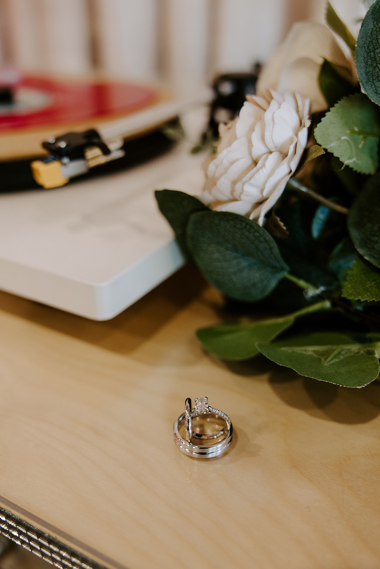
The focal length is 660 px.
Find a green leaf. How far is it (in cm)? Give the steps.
Location: (249, 334)
Endpoints: (203, 347), (328, 307)
Apparent span = √((328 - 203)² + (347 - 307)²) = 131 px
Real span ≈ 5.9 cm
Depth = focal length · real span / apparent span = 660 · 5.9 / 131 = 29.7 cm
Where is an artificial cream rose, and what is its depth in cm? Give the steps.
Location: (257, 155)
Endpoints: (224, 210), (295, 94)
Apparent span = √((295 - 224)² + (210 - 94)²) = 136 px
Real span ≈ 5.4 cm
Depth = focal length · real span / apparent span = 660 · 5.4 / 136 = 26.2 cm
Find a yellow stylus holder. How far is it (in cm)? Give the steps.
Location: (48, 173)
Endpoints: (30, 164), (67, 182)
Apparent span = √((67 - 30)² + (182 - 164)²) = 41 px
Real span ≈ 1.8 cm
Depth = focal length · real span / apparent span = 660 · 1.8 / 41 = 29.0 cm
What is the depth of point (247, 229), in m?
0.267
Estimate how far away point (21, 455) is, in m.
0.260
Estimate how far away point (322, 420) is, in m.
0.275
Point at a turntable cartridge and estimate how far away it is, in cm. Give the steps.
Location: (74, 157)
Endpoints: (32, 173), (123, 139)
Apparent span = √((123 - 32)² + (173 - 139)²) = 97 px
Real span ≈ 4.6 cm
Depth = focal length · real span / apparent span = 660 · 4.6 / 97 = 31.3 cm
